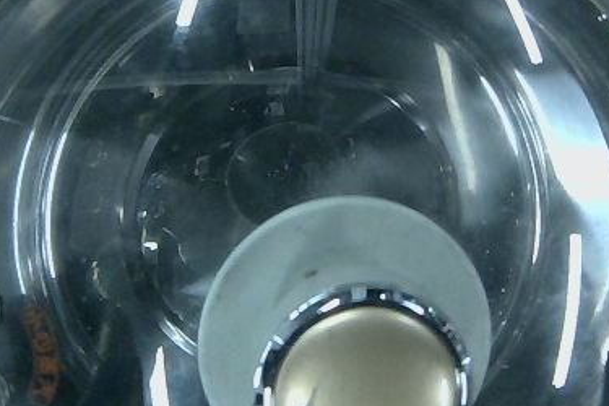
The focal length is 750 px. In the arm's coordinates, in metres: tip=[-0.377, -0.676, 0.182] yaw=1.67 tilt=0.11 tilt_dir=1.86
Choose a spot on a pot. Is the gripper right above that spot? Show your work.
Pot: at (405, 260)
Spot straight below the gripper: (367, 371)
Offset right in the image ≈ 0.009 m
Offset up in the image ≈ 0.022 m
Image right, in the arm's axes = (cos(yaw), sin(yaw)) = (cos(1.67), sin(1.67)) = (-0.099, 0.995)
Image up, in the arm's axes = (-sin(yaw), cos(yaw)) = (-0.995, -0.099)
Move = offset right × image right + offset up × image up = 0.009 × (-0.099, 0.995) + 0.022 × (-0.995, -0.099) = (-0.023, 0.007) m
Goal = tip + move = (-0.377, -0.676) + (-0.023, 0.007) = (-0.400, -0.669) m
Distance to move = √((-0.023)² + 0.007²) = 0.024 m
Lined up (within 0.02 m)? 0.024 ≥ 0.02, so no
